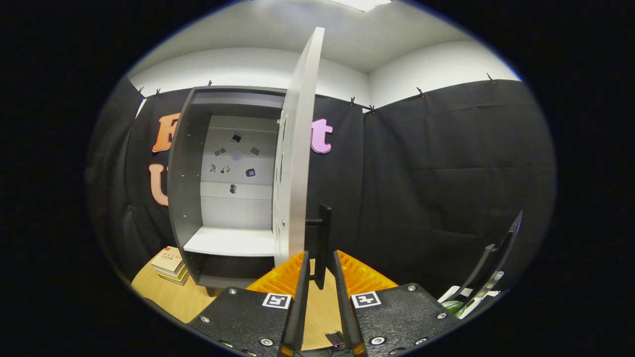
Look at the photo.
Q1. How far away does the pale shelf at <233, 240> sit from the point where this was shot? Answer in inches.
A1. 22

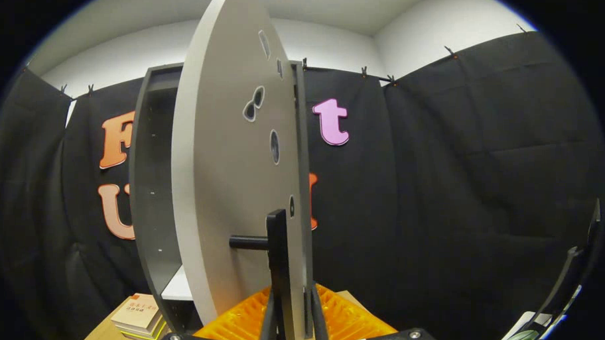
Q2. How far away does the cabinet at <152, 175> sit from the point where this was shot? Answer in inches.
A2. 18

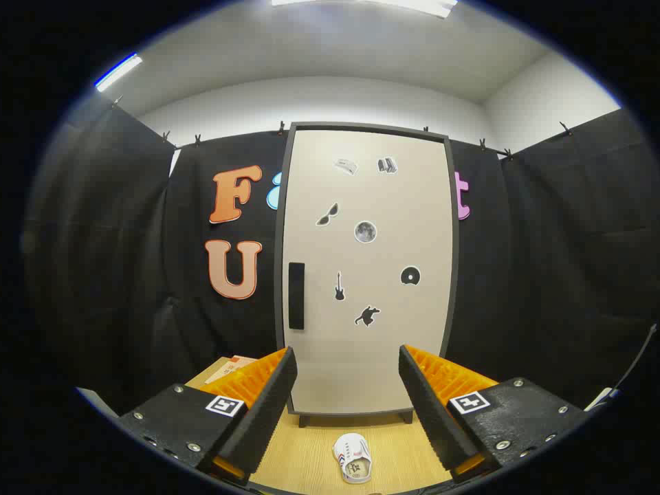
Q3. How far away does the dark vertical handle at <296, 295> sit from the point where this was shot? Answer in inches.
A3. 16

